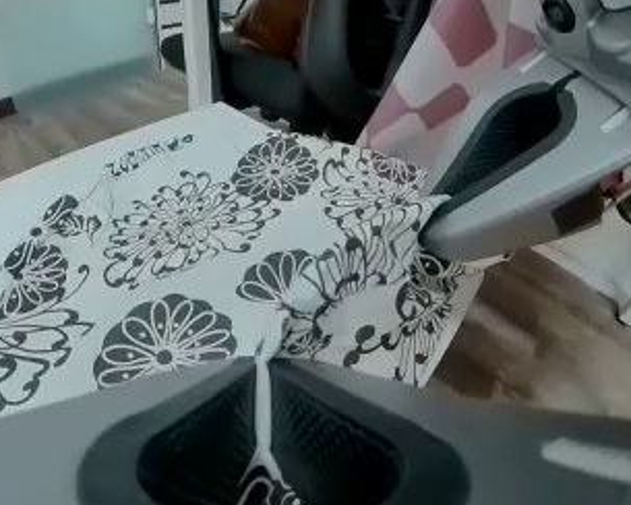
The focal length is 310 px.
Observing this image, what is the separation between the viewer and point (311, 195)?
0.279m

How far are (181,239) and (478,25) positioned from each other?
1.237 feet

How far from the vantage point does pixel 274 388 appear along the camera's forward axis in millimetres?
104

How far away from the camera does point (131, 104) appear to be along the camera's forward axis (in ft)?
4.053

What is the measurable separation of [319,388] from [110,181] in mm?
244

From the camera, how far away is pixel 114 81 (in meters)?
1.382

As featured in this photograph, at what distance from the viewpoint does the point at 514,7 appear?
0.808ft

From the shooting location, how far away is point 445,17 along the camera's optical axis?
0.909 feet

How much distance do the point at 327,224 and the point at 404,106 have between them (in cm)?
20.4

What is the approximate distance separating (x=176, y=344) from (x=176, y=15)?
7.853 feet

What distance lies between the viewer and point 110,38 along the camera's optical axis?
1.196 metres

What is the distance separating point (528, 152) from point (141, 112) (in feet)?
5.022

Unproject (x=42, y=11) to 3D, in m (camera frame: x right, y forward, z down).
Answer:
(-1.242, 0.829, -1.116)

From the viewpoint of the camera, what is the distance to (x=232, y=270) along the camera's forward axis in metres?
0.202

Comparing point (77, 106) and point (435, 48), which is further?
point (77, 106)

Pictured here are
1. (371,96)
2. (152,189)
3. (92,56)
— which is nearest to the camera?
(152,189)

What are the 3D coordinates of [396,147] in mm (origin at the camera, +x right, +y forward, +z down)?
(106, 383, -130)

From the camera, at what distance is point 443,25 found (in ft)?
0.929

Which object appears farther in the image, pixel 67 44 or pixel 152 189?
pixel 67 44

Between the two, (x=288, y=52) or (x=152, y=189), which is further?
(x=288, y=52)

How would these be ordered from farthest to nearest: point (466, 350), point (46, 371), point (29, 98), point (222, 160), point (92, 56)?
point (92, 56) > point (29, 98) > point (466, 350) > point (222, 160) > point (46, 371)

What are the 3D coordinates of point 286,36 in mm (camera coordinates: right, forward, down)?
(-40, 491, -398)

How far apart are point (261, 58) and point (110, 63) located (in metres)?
1.469
